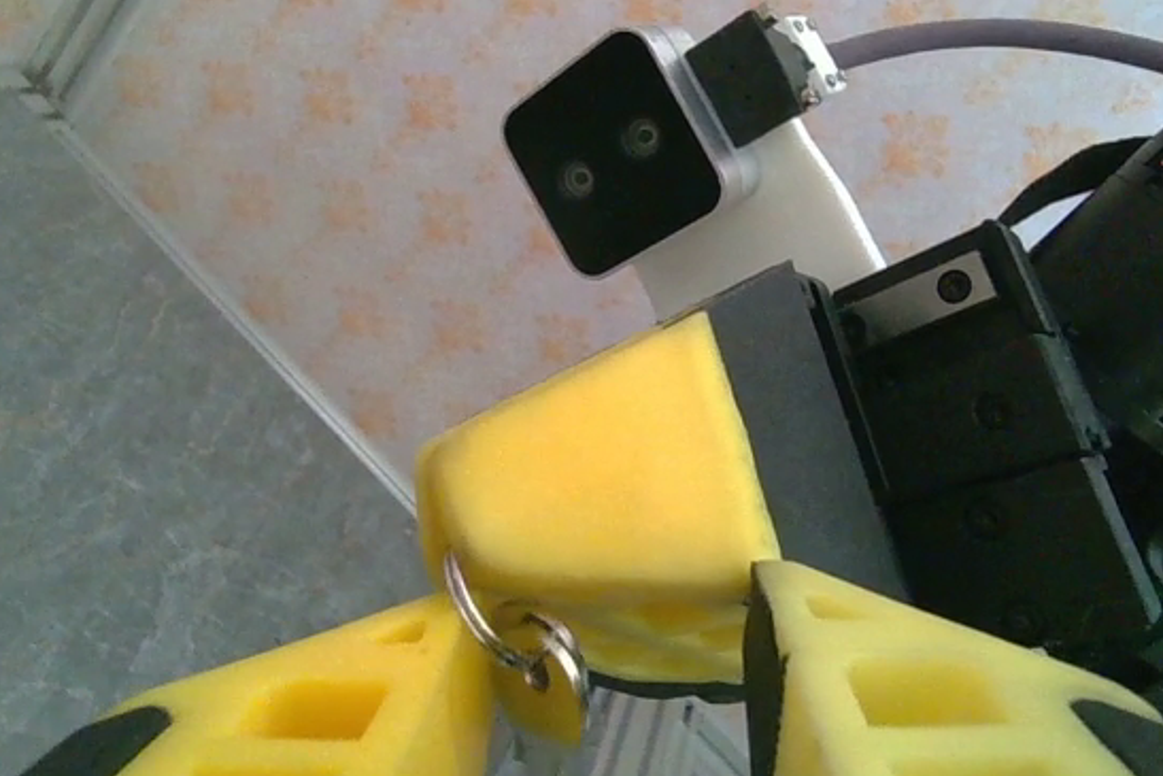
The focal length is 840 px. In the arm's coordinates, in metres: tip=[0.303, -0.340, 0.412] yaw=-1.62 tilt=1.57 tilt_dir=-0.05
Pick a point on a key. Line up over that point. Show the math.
Key: at (541, 655)
Where the gripper would land: (614, 609)
Offset right in the picture ≈ -0.004 m
Offset up in the picture ≈ -0.003 m
Picture right, in the arm's axes = (cos(yaw), sin(yaw)) = (cos(-1.62), sin(-1.62)) = (-0.049, -0.999)
Picture up, in the arm's axes = (-sin(yaw), cos(yaw)) = (0.999, -0.049)
Move = offset right × picture right + offset up × picture up = -0.004 × (-0.049, -0.999) + (-0.003) × (0.999, -0.049) = (-0.003, 0.004) m
Goal = tip + move = (0.303, -0.340) + (-0.003, 0.004) = (0.300, -0.336) m
Distance to move = √((-0.003)² + 0.004²) = 0.005 m
Lined up to begin with (within 0.02 m)? 0.005 < 0.02, so yes
